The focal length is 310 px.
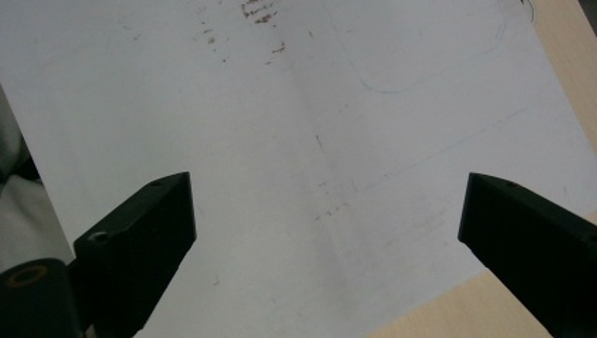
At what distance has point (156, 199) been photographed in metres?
0.078

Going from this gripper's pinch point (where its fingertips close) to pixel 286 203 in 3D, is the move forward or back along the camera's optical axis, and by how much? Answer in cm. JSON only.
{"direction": "forward", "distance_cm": 17.1}

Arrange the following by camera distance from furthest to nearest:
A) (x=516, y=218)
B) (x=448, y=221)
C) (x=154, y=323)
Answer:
(x=448, y=221), (x=154, y=323), (x=516, y=218)

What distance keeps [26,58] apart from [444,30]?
39.9 cm

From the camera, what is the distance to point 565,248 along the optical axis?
65mm

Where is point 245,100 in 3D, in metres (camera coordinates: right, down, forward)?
(-0.049, -0.064, 0.287)

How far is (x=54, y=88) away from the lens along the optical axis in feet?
0.893

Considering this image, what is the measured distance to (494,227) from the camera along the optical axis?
0.086 m

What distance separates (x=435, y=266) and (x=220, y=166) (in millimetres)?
225

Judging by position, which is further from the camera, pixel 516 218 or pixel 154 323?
pixel 154 323

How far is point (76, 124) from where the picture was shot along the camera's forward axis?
272 millimetres

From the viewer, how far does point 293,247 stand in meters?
0.281

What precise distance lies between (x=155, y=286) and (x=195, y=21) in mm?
278

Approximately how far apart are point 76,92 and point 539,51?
463 millimetres

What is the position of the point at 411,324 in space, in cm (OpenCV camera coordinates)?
(10.9, 14.9, 29.1)

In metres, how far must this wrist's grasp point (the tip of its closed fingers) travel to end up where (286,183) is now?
0.174

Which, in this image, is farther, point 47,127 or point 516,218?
point 47,127

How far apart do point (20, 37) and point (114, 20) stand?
0.267 feet

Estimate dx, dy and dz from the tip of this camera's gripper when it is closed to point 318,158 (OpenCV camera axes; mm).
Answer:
(11, -16, 178)

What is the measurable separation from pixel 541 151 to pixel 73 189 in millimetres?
453

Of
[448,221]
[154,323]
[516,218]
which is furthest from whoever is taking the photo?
[448,221]

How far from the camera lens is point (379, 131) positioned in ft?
0.977

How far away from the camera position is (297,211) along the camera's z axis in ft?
0.932

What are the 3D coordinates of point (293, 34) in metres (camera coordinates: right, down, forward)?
(-0.004, -0.130, 0.297)

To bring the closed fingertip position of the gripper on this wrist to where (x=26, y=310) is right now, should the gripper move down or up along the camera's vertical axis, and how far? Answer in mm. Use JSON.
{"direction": "down", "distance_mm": 16}

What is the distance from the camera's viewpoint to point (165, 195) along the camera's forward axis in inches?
3.18

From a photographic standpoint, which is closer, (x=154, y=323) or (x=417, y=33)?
(x=154, y=323)
